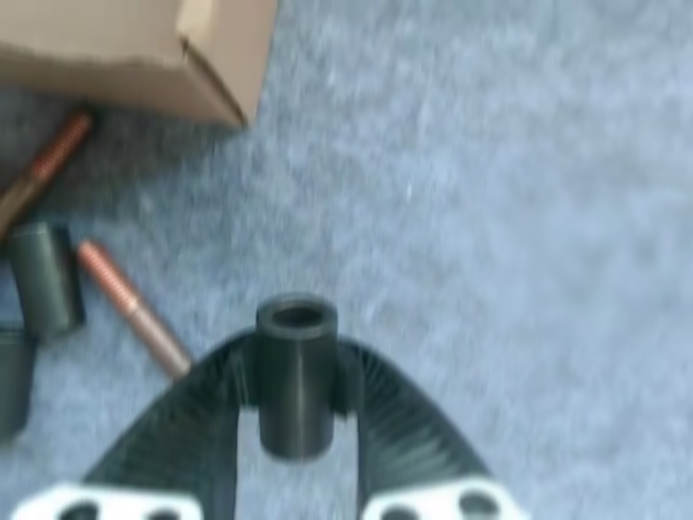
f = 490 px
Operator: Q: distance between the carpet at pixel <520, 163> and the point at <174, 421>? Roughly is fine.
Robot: 136 mm
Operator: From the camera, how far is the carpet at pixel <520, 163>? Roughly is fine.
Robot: 170 mm
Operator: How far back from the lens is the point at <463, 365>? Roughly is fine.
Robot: 170 mm
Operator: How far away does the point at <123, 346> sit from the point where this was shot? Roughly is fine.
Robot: 170 mm
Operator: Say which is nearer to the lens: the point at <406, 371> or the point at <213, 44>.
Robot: the point at <213, 44>
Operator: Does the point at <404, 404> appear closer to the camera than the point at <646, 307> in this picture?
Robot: yep
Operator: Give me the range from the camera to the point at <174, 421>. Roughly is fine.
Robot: 92 mm
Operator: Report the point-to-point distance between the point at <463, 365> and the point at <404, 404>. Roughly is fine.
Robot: 79 mm
